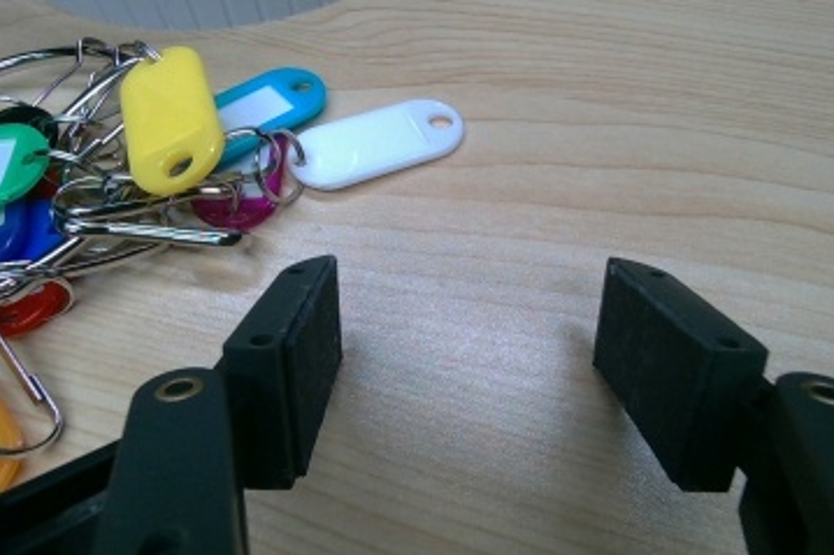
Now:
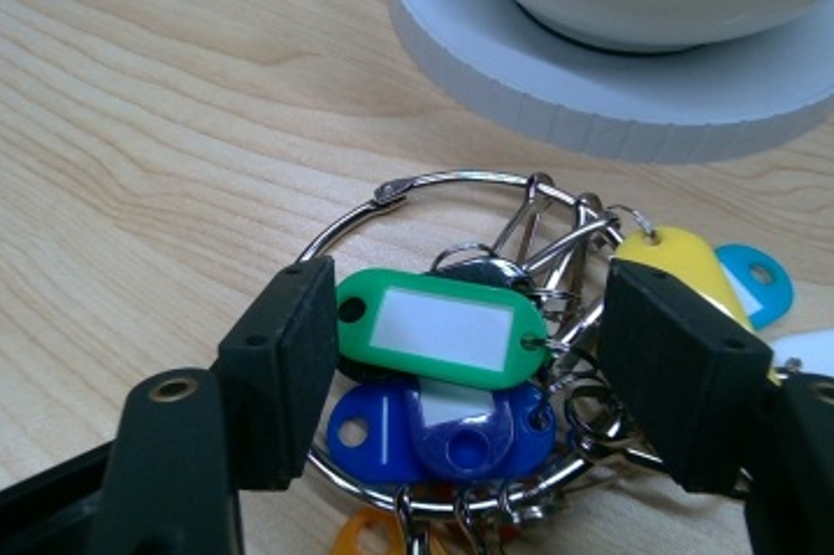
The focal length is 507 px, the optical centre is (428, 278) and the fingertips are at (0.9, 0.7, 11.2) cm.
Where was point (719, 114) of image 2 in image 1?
out of view
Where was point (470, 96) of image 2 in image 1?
out of view
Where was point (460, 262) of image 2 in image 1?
out of view
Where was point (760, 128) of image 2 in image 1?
out of view
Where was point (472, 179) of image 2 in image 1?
[32, 60]
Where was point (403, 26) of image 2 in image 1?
out of view
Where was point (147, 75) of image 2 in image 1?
out of view
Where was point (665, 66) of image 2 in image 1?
out of view
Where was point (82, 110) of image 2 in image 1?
out of view
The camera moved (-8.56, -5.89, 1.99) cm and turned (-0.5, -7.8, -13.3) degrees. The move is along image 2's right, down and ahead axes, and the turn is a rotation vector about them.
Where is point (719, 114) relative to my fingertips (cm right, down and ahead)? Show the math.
Same point in image 1: out of view, so can't triangulate
Depth by eye ~ 13.8 cm
Right of the camera = (x - centre x) * depth / focal length = (719 - 428) * 13.8 / 507 = 7.9 cm
Down from the camera = (y - centre y) * depth / focal length = (114 - 278) * 13.8 / 507 = -4.5 cm
From the fingertips = (right, down, depth) - fingertips = (7.9, -4.5, 13.8) - (0.9, 0.7, 11.2) = (7.0, -5.2, 2.6) cm
Is that point where the fingertips would close? no
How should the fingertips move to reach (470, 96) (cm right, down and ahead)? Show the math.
Same point in image 1: out of view, so can't triangulate
Depth by eye ~ 15.5 cm
Right of the camera = (x - centre x) * depth / focal length = (470 - 428) * 15.5 / 507 = 1.3 cm
Down from the camera = (y - centre y) * depth / focal length = (96 - 278) * 15.5 / 507 = -5.6 cm
From the fingertips = (right, down, depth) - fingertips = (1.3, -5.6, 15.5) - (0.9, 0.7, 11.2) = (0.4, -6.3, 4.3) cm
Is that point where the fingertips would close? no
